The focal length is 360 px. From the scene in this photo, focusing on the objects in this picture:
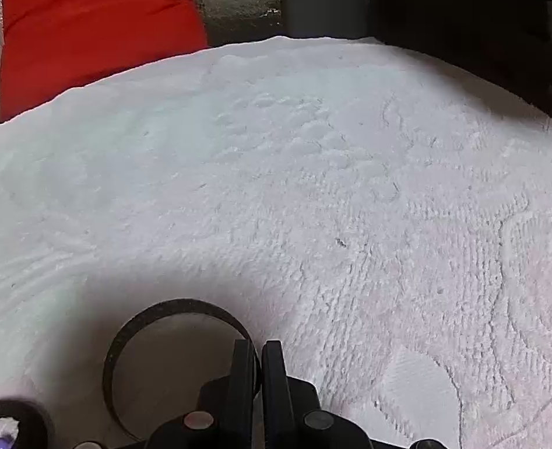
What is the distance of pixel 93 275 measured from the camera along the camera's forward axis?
0.165 m

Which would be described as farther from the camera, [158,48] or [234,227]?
[158,48]

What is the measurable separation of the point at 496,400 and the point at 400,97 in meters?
0.250

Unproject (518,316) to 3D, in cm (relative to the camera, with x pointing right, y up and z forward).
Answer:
(11.2, -3.9, 13.4)

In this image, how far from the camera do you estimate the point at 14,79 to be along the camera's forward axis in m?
0.479

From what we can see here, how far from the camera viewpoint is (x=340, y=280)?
15.6 cm

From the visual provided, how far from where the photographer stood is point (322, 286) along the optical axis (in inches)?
6.09

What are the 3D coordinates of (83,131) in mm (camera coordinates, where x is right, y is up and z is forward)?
(-179, 92, 296)

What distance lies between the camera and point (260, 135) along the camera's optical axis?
247 millimetres

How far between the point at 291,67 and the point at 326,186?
0.200m

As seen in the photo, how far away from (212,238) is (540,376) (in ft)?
0.556

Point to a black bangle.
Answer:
(164, 352)

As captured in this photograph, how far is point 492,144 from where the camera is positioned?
0.232 metres

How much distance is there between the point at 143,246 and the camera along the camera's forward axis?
177 millimetres

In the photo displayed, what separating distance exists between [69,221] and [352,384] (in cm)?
18.5

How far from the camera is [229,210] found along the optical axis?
19.3 cm

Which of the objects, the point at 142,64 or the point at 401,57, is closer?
the point at 401,57

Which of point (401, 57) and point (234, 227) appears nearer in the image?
point (234, 227)
